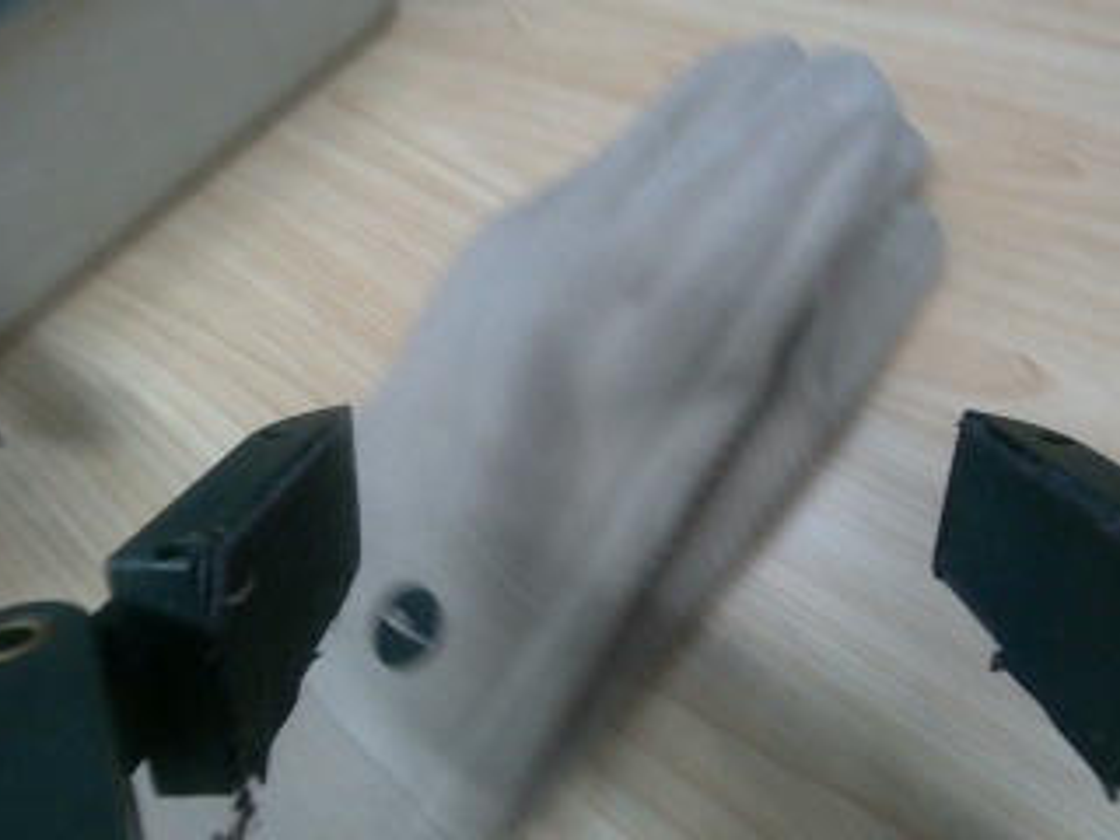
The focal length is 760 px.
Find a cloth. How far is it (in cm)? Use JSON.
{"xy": [659, 330], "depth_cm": 17.7}
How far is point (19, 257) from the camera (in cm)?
24.3
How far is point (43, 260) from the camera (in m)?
0.250
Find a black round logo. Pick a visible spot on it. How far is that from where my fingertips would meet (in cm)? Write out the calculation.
Where the fingertips would meet: at (633, 463), depth ≈ 11.2 cm
Black round logo: at (407, 638), depth ≈ 16.7 cm
Forward = object depth - fingertip depth = 16.7 - 11.2 = 5.5 cm
Right of the fingertips ≈ -4.5 cm
Down from the fingertips ≈ 4.2 cm
Straight-line distance = sqrt(forward^2 + right^2 + down^2) = sqrt(5.5^2 + (-4.5)^2 + 4.2^2) = 8.3 cm
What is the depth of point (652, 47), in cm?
25.9
